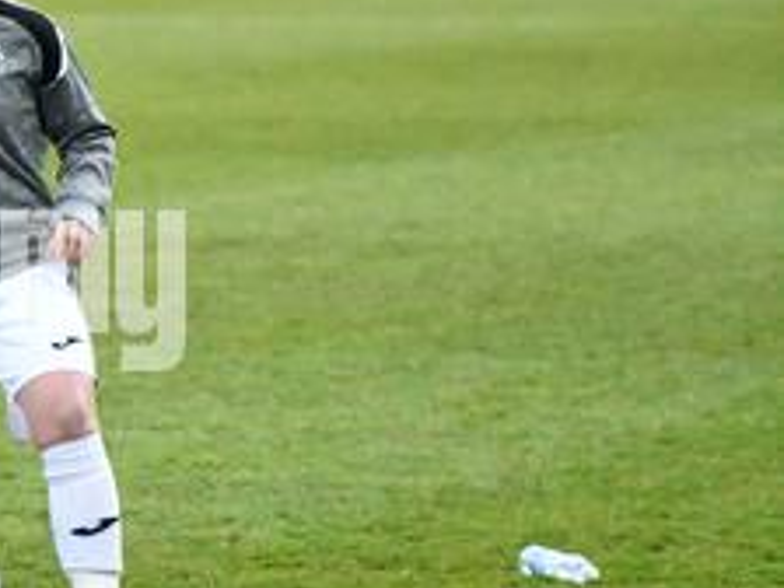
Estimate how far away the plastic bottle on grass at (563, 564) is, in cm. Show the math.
Edges: (516, 559), (600, 573)
Physical size ≈ 23.4 cm
Size in pixels = √((600 − 516)² + (573 − 559)²) = 85 px
Focal length ≈ 3440 px
Depth = focal length × physical size / size in pixels = 3440 × 23.4 / 85 = 947.0 cm
